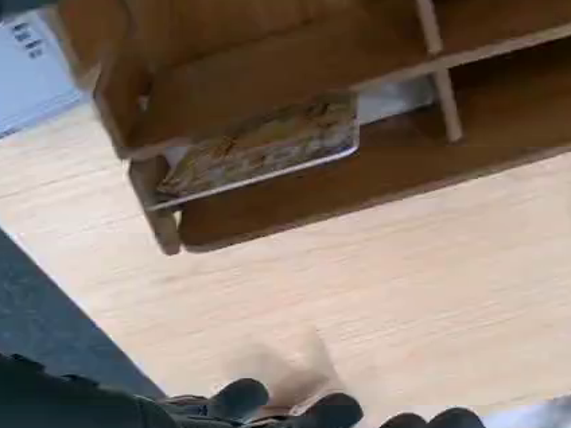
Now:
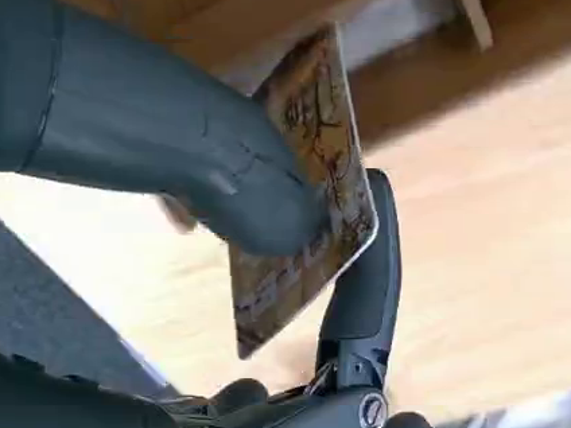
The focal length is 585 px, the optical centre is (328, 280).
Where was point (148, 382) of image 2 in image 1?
[134, 375]
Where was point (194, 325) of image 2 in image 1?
[180, 328]
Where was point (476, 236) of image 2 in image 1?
[450, 257]
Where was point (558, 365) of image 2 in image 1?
[527, 380]
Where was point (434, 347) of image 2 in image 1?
[409, 359]
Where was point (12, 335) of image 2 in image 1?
[1, 322]
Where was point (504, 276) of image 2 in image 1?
[477, 295]
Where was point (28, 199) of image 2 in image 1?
[27, 207]
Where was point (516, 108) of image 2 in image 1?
hidden
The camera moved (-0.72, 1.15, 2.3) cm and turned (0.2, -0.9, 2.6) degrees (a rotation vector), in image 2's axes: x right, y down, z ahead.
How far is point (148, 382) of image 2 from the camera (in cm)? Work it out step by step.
In image 1: (134, 375)
Lens distortion: small
Without the rotation = (134, 375) rotated by (-0.2, 0.9, -2.6) degrees = (149, 385)
Parallax in y = 385 - 382 = 3 px, too small to triangulate
Depth ≈ 180.7 cm
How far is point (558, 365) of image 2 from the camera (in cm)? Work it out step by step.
In image 1: (527, 380)
Lens distortion: small
Without the rotation = (527, 380) rotated by (-0.2, 0.9, -2.6) degrees = (542, 373)
Parallax in x = 542 - 558 = -16 px
Pixels from centre = 542 - 328 = 214 px
Depth = (focal length · move right - pixels from centre · move ahead) / parallax = (585 · (-0.72) - 214 · 2.3) / (-16) = (-421.2 - 492.2) / (-16) = -913.4 / (-16) = 57.1 cm
